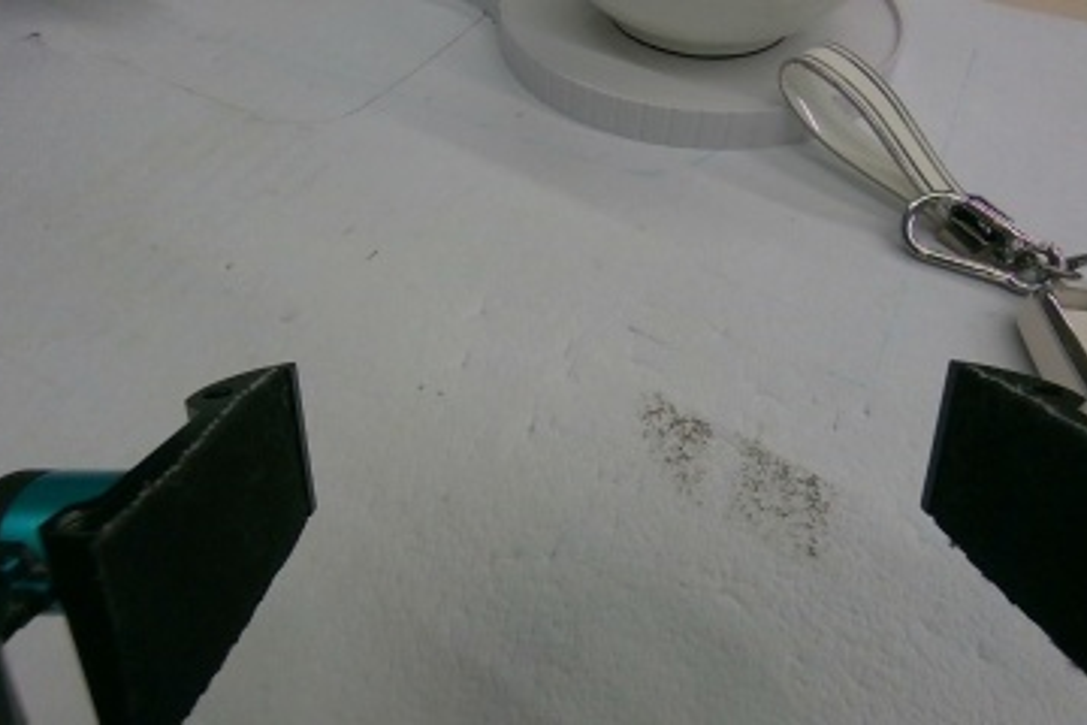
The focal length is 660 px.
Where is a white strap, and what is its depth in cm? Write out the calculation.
Location: (837, 92)
Endpoints: (800, 59), (933, 191)
Span in pixels = sqrt((933 - 800)**2 + (191 - 59)**2) = 187 px
Real span ~ 6.0 cm
Distance = focal length * real span / span in pixels = 660 * 6.0 / 187 = 21.2 cm
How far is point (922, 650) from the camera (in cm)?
13.4
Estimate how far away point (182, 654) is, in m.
0.063
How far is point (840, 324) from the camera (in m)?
0.187
